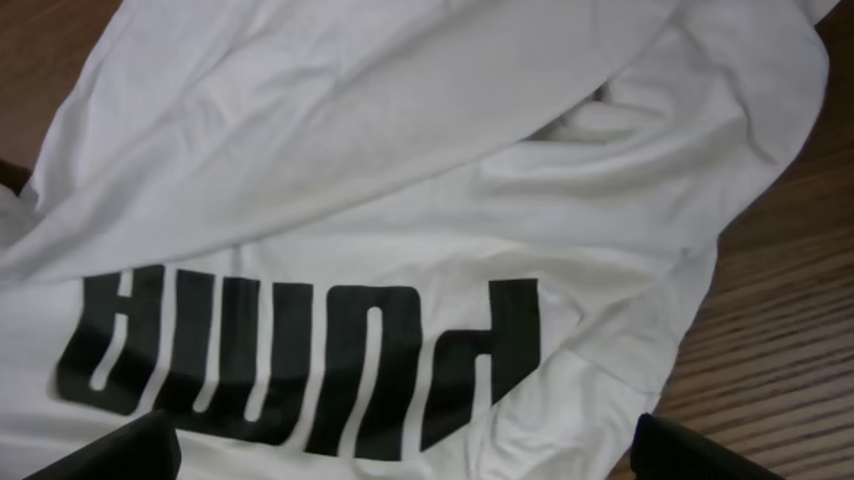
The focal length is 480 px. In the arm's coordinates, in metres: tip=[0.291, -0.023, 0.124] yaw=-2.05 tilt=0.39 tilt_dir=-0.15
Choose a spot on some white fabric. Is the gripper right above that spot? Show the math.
White fabric: at (288, 145)
Spot straight below the gripper: (454, 319)
Gap right in the image ≈ -0.083 m
Gap up in the image ≈ 0.084 m
Image right, in the arm's axes = (cos(yaw), sin(yaw)) = (cos(-2.05), sin(-2.05)) = (-0.461, -0.887)
Image up, in the arm's axes = (-sin(yaw), cos(yaw)) = (0.887, -0.461)
Move = gap right * image right + gap up * image up = -0.083 * (-0.461, -0.887) + 0.084 * (0.887, -0.461) = (0.113, 0.035) m
Goal = tip + move = (0.291, -0.023) + (0.113, 0.035) = (0.404, 0.012) m
Length of the move = sqrt(0.113^2 + 0.035^2) = 0.118 m
Lined up (within 0.02 m)? 0.118 >= 0.02, so no
